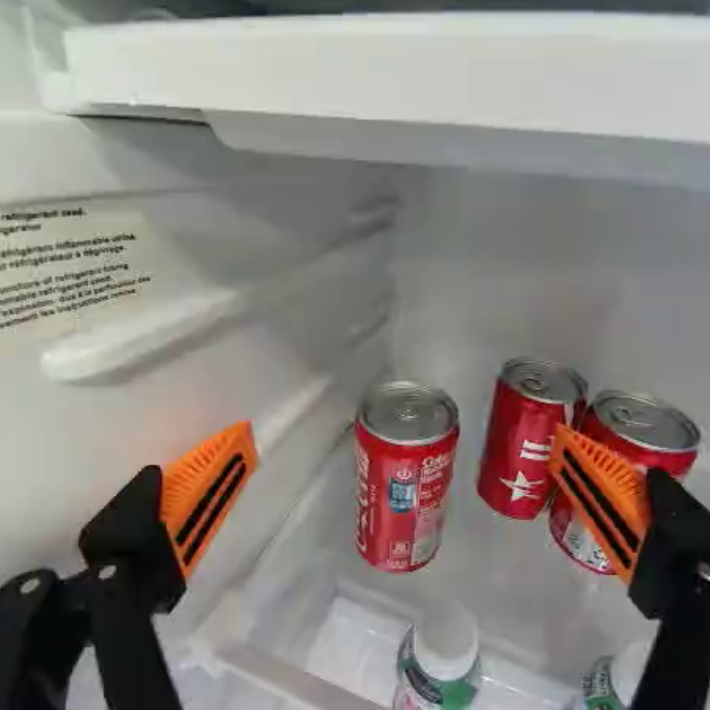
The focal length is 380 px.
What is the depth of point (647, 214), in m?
0.30
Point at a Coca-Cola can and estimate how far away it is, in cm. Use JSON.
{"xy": [638, 426], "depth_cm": 20.4}
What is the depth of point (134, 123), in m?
0.11
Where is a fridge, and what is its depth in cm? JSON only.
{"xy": [209, 192], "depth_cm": 14.3}
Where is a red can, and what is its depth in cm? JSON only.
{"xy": [537, 395], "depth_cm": 22.3}
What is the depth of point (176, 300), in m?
0.14
